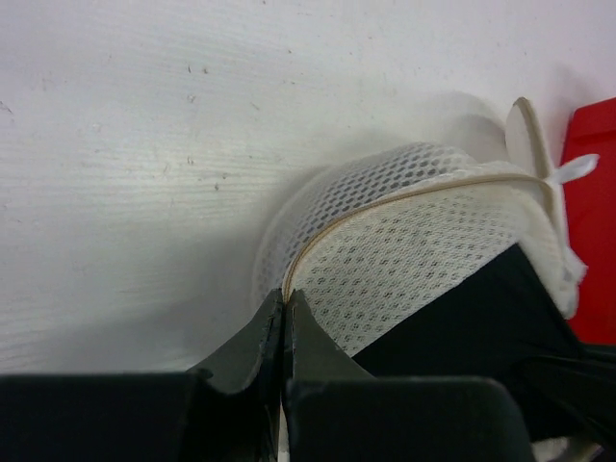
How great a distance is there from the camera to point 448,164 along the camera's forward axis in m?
0.16

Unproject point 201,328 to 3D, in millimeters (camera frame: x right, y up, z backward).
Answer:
(-56, -47, -185)

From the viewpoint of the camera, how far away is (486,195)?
0.15 m

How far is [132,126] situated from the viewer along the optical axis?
0.17m

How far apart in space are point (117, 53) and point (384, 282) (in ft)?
0.50

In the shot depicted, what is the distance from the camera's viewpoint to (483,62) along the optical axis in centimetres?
30.8

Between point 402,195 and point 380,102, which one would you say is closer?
point 402,195

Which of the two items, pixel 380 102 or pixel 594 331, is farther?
pixel 594 331

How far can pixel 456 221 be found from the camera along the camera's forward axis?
0.501ft

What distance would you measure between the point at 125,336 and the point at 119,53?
12.6 cm

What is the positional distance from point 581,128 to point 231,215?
36.8cm

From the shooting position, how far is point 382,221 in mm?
147

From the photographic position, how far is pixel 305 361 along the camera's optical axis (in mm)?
81

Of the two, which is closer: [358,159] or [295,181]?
[295,181]

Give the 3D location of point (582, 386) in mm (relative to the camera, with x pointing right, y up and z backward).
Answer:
(103, -59, -143)

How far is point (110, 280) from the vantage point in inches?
6.44

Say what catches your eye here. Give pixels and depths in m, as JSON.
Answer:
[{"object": "laundry bag", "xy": [404, 242], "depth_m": 0.149}]

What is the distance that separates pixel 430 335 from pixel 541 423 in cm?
5.9
